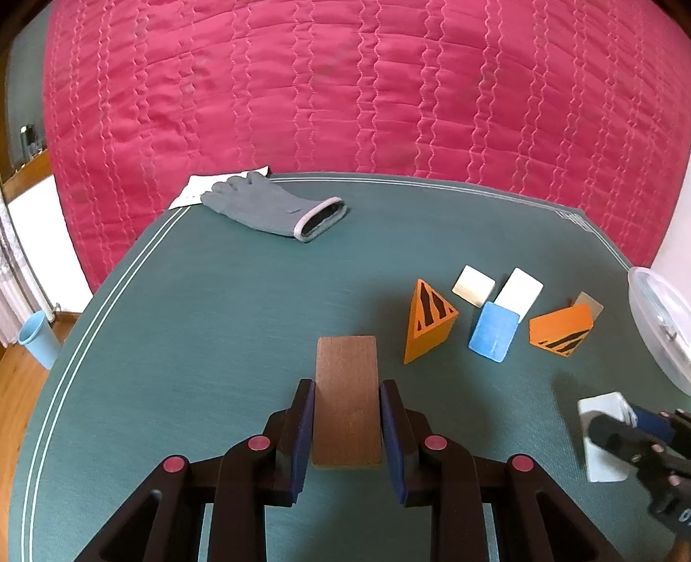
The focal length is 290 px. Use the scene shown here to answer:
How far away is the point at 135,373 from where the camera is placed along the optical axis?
0.539 ft

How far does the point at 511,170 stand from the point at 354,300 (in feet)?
1.448

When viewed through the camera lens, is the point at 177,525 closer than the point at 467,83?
Yes

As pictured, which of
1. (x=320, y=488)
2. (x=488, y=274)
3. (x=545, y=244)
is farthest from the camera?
(x=545, y=244)

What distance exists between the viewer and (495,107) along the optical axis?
386mm

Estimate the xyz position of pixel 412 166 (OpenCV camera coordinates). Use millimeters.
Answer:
(113, -198, 462)

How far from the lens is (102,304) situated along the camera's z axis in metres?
0.217

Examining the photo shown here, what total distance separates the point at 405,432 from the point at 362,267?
193 millimetres

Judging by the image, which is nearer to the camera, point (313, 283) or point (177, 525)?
point (177, 525)

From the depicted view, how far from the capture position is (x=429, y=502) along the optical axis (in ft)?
0.196

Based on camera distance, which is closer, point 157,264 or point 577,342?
point 577,342

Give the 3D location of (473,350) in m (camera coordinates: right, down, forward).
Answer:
(0.093, 0.049, 0.190)

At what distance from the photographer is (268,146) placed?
1.423ft

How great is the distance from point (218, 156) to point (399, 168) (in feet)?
1.019

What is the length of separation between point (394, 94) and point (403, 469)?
48.2 centimetres

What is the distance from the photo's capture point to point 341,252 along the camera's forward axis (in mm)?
280

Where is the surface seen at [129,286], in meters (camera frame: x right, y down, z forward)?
(-0.222, -0.001, 0.238)

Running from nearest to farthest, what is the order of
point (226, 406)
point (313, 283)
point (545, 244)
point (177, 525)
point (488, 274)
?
1. point (177, 525)
2. point (226, 406)
3. point (313, 283)
4. point (488, 274)
5. point (545, 244)

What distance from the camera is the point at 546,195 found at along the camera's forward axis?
0.475 m

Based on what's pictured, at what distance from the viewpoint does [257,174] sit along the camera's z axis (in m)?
0.379

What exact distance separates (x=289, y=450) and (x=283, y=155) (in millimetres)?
462

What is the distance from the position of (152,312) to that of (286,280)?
12.5cm

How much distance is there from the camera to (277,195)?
34.6 centimetres
